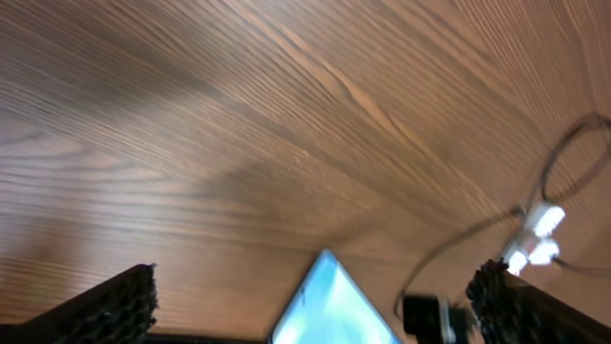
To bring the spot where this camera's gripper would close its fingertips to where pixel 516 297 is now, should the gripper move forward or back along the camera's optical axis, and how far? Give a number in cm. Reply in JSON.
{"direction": "back", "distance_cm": 2.5}

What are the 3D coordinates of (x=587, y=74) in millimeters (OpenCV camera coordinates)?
(399, -140, 436)

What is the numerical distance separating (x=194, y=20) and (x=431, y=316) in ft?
1.067

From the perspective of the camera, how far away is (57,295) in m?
0.297

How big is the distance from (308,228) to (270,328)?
18.4cm

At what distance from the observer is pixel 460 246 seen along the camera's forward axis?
54.6 cm

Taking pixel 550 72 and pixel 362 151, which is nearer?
pixel 362 151

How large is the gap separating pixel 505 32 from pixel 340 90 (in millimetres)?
207

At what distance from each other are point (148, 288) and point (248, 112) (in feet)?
0.652

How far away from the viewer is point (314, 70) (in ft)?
0.921

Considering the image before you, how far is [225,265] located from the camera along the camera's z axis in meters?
0.360

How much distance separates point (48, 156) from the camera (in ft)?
0.769

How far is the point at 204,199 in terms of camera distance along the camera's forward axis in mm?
305

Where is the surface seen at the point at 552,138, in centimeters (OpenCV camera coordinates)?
(38.8, -5.5, 48.5)

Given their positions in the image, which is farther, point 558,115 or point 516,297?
point 558,115

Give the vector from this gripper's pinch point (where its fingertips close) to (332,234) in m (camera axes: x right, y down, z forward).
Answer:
(0.035, 0.046, 0.307)

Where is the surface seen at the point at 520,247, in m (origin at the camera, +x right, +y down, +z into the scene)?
(0.412, 0.143, 0.591)

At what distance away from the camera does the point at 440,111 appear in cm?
36.5

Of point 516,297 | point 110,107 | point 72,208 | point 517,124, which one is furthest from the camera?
point 517,124

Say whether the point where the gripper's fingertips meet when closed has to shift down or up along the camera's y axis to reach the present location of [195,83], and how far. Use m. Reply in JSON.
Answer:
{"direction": "up", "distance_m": 0.105}

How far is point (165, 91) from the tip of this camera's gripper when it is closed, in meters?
0.209

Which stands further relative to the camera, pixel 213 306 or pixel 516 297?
pixel 213 306

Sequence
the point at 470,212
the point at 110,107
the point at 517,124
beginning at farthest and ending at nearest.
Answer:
1. the point at 470,212
2. the point at 517,124
3. the point at 110,107

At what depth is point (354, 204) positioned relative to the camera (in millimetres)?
391

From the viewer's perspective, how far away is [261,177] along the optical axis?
0.317m

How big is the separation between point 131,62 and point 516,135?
0.486 meters

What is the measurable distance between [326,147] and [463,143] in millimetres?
203
